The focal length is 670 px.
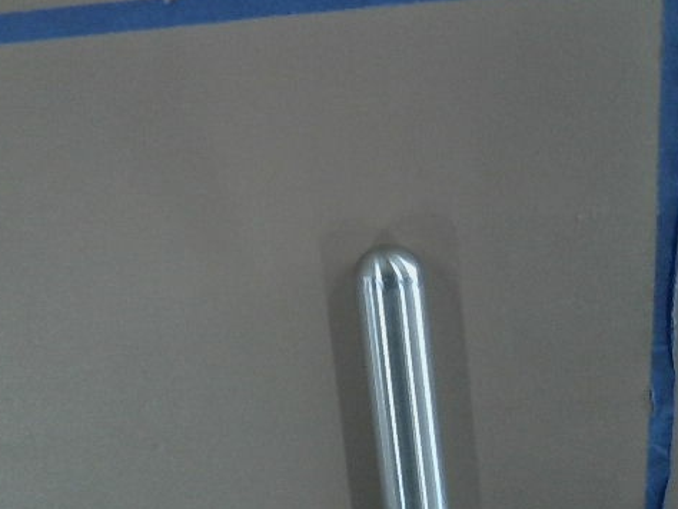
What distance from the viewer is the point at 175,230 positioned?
233mm

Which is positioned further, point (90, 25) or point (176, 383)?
point (176, 383)

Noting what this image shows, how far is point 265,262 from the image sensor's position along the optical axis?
0.238 m

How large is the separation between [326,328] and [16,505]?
14.5cm

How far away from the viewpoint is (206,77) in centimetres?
21.9

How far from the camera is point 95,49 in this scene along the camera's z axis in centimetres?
21.5

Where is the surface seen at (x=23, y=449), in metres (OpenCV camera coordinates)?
(-0.123, 0.076, 0.257)

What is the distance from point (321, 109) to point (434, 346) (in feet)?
0.316

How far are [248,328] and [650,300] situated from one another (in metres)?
0.148

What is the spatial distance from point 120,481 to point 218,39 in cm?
17.3

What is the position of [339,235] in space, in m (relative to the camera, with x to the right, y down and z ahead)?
(0.000, -0.007, 0.236)

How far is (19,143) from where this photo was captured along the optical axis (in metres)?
0.223

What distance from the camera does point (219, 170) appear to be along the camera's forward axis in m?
0.228

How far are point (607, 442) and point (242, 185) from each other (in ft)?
0.563

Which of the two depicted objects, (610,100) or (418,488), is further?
(418,488)

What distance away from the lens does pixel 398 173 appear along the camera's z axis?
230mm

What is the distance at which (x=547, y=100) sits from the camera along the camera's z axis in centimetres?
22.5

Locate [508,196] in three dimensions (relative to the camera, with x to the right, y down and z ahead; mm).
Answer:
(59, -20, 233)

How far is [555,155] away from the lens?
9.05 inches

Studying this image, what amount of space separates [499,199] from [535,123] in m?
0.028

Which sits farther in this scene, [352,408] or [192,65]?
[352,408]
